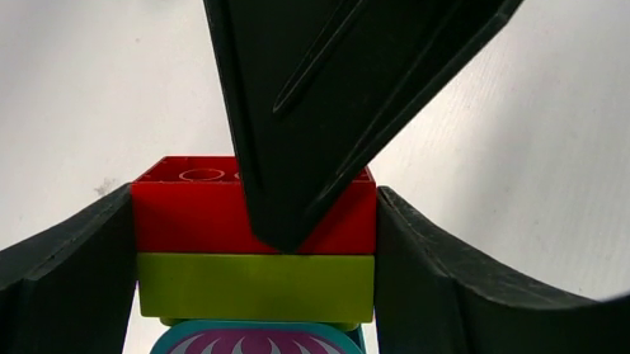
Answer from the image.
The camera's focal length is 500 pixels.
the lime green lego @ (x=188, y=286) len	62 millimeters
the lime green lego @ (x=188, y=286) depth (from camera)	133 millimeters
